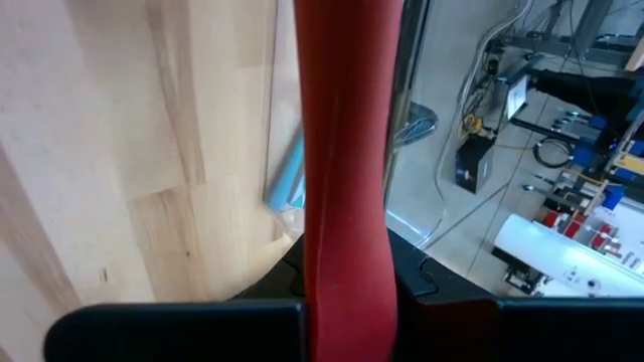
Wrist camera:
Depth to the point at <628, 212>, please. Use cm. about 433.7 centimetres
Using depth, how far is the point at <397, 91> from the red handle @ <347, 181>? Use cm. about 32.3 centimetres
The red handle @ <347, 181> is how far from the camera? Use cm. about 6.1 centimetres
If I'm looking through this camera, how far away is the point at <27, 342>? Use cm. about 21.2 centimetres
